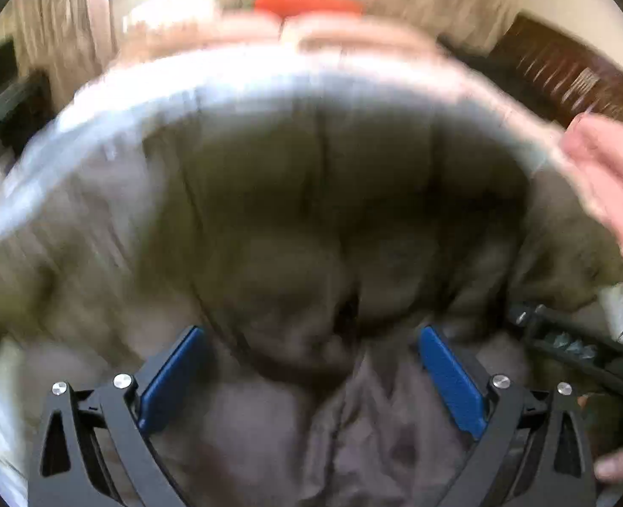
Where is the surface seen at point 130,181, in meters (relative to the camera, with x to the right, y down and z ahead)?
(-0.162, -0.065, 0.188)

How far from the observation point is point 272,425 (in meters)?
0.115

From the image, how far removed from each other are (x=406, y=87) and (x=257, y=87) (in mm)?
327

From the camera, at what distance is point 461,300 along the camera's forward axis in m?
0.165

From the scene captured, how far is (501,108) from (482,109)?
176 millimetres

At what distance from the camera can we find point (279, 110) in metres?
0.182

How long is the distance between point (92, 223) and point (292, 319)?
7.03 inches

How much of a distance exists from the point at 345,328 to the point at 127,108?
51.9 centimetres

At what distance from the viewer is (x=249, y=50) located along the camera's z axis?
60.4 centimetres

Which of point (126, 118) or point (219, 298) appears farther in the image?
point (126, 118)

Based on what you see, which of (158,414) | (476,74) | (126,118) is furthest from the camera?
(476,74)

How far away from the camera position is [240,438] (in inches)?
4.23

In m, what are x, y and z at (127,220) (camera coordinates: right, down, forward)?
(-0.141, -0.025, 0.164)

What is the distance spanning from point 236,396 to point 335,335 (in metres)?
0.068

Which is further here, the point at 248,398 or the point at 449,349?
the point at 248,398

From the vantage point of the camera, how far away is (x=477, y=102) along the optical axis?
50.9 cm

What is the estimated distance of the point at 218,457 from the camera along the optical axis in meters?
0.098

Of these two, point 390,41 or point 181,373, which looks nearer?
point 181,373

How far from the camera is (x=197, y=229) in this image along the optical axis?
0.557 ft

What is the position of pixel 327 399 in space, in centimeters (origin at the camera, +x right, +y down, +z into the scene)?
(0.9, 8.0, 12.8)

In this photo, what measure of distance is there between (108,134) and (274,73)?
1.121 feet

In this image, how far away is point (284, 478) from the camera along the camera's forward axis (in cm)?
9.7

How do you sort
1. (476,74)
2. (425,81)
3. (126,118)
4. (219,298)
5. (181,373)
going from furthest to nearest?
(476,74) → (425,81) → (126,118) → (219,298) → (181,373)
